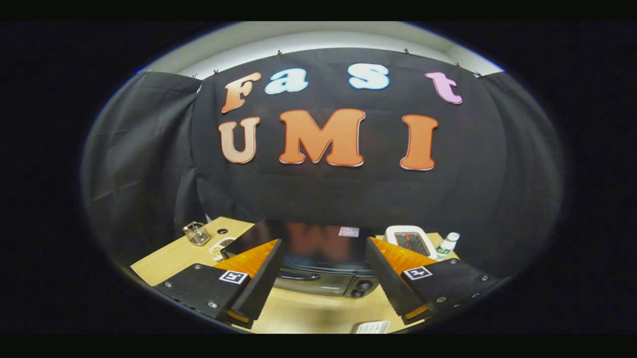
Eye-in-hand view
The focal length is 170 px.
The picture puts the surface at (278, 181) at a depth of 0.801 m.
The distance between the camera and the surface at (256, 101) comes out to 0.735 m.
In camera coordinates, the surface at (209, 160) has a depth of 0.902 m.
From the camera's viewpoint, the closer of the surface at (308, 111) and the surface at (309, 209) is the surface at (308, 111).
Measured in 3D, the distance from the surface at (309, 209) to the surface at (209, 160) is 0.738 m.
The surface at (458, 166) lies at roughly 0.560 m from the camera.
